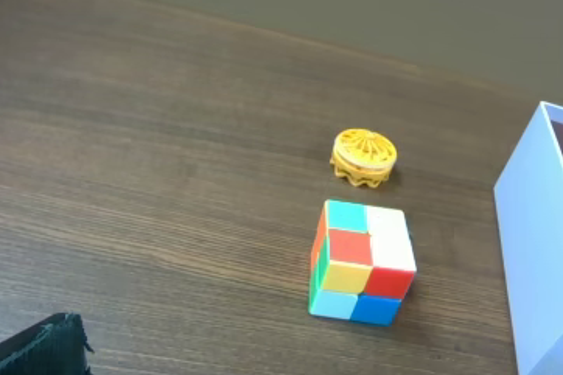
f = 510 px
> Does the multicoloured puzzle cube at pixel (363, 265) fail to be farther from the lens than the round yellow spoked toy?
Yes.
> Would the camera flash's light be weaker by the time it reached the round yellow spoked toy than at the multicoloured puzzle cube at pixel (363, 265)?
Yes.
